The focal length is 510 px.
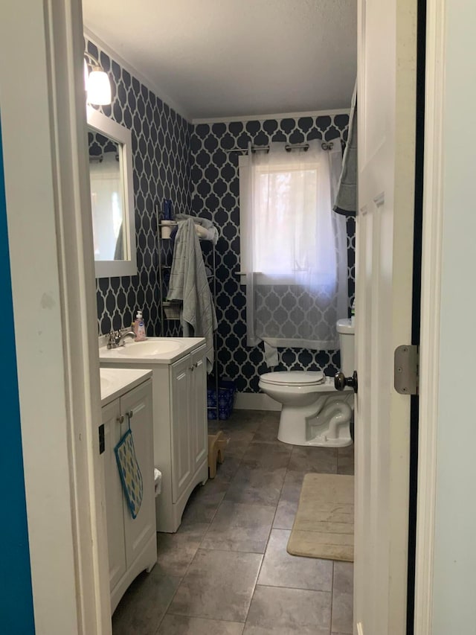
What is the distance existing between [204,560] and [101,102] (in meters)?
2.16

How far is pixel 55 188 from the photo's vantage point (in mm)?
930

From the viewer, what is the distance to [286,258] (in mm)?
4141

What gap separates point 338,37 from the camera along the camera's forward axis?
2.78 m

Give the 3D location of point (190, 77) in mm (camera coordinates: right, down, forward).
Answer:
(-312, -1559, 3326)

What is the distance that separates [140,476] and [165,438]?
1.30 ft

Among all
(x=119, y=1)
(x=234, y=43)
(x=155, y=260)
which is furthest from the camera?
(x=155, y=260)

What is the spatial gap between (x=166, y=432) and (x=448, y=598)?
68.1 inches

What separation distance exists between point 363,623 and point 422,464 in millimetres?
761

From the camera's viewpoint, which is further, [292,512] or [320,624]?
[292,512]

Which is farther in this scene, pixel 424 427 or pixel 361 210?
pixel 361 210

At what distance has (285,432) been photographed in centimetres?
369

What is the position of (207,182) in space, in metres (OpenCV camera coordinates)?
(-0.26, -1.14, 4.29)

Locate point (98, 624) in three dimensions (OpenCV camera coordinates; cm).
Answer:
(-30, 66, 110)

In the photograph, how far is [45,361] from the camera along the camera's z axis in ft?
3.18

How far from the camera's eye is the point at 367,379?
1.25 meters

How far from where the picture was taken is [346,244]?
13.3 feet

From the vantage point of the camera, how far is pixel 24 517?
3.41 ft

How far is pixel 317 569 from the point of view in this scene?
215 centimetres

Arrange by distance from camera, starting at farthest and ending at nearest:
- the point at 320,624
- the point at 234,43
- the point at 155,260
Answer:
the point at 155,260, the point at 234,43, the point at 320,624

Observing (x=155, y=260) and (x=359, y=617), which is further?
(x=155, y=260)

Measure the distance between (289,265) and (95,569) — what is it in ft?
10.8

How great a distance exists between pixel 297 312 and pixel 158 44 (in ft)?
7.25
